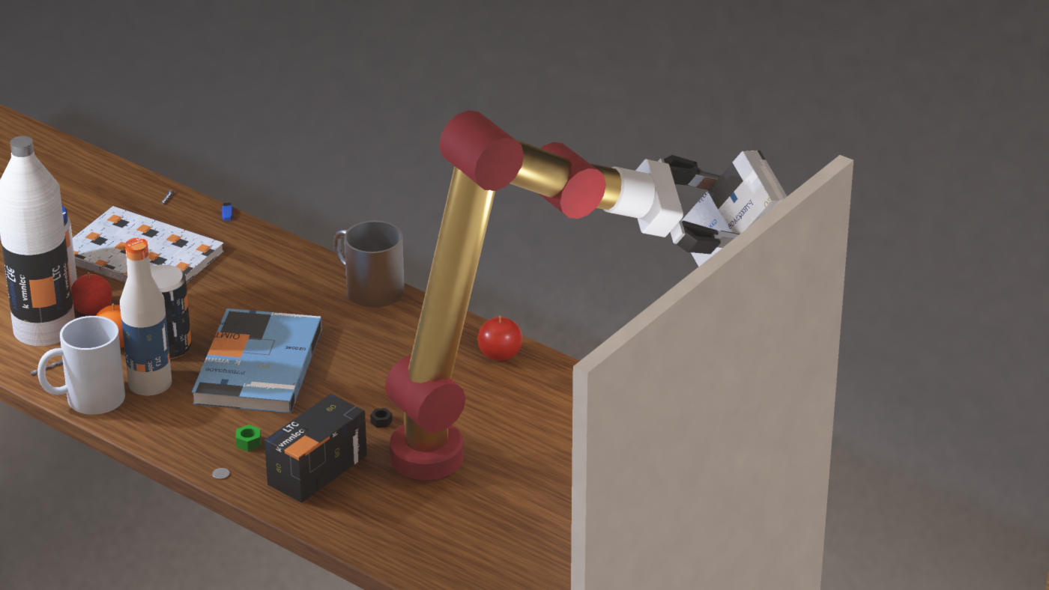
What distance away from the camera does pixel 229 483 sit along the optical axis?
3644 mm

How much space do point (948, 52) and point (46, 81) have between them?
79.48 inches

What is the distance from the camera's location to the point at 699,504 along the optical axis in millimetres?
3390

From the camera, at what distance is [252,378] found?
3.80 metres

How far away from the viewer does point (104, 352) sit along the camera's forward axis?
3718mm

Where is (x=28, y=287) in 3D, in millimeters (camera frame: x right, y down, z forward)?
(-688, -10, 3842)

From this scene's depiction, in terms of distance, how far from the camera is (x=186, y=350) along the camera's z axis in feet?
12.71

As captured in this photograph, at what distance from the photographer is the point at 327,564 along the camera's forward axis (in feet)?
11.60

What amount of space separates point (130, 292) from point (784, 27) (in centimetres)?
291.2

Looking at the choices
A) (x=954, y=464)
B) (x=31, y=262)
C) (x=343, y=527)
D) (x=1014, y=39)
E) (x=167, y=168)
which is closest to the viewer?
(x=343, y=527)

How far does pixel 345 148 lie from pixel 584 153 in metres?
0.51

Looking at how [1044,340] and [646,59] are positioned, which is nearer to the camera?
[1044,340]

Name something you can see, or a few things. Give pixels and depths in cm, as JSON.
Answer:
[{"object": "mug", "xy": [372, 263], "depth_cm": 393.0}, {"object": "book", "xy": [257, 361], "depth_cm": 383.1}]

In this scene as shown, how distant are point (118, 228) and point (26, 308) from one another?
29.4cm

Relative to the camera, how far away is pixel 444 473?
3645 mm

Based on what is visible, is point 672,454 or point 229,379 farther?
point 229,379

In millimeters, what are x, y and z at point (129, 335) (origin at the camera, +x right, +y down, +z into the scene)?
(-536, 54, 3751)

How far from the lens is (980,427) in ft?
16.74
